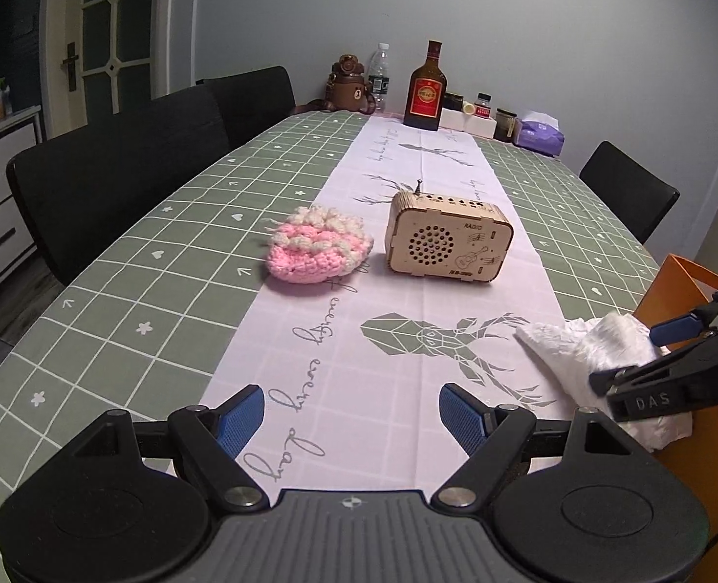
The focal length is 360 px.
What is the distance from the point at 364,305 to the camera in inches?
12.19

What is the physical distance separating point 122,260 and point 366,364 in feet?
0.872

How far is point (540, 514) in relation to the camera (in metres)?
0.047

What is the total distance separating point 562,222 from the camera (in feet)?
1.781

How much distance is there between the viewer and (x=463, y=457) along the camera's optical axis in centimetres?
20.6

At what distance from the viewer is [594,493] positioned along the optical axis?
0.048 m

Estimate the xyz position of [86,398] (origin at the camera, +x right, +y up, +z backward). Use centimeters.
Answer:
(-18.9, -7.3, -19.3)

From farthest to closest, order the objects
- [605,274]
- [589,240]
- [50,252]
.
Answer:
[589,240] → [605,274] → [50,252]

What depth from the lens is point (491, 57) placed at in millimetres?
883

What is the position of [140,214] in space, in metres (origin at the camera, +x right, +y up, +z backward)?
(-0.276, 0.100, -0.396)

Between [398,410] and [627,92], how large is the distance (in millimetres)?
1293

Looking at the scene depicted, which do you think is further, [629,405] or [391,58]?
[391,58]

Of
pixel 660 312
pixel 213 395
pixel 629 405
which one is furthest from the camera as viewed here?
pixel 660 312

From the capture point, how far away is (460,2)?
2.598ft

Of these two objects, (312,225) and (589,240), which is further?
(589,240)

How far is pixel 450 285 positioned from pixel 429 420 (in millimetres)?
157

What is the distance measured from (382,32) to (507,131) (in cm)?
47.6

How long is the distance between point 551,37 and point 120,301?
1239 mm

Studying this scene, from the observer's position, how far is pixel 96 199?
0.327 m

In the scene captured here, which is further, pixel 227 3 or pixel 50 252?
pixel 227 3

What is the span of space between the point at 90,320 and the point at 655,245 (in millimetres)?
1706

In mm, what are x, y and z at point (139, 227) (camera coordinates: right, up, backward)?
(-255, 76, -367)

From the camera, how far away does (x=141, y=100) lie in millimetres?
1182
